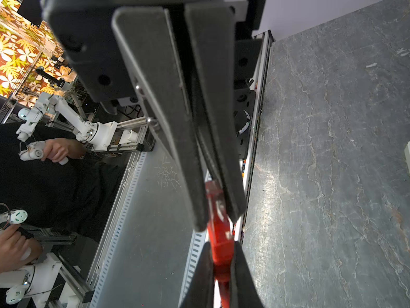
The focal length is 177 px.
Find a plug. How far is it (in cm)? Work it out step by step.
Location: (219, 245)
Opposite edges: (211, 248), (233, 245)
Span in pixels = √((233 − 211)² + (248 − 245)²) = 22 px
Real span ≈ 1.0 cm
Depth = focal length × real span / span in pixels = 177 × 1.0 / 22 = 8.0 cm
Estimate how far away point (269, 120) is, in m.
0.45
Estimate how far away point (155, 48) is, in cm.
6.3
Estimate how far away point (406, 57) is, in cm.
33.3
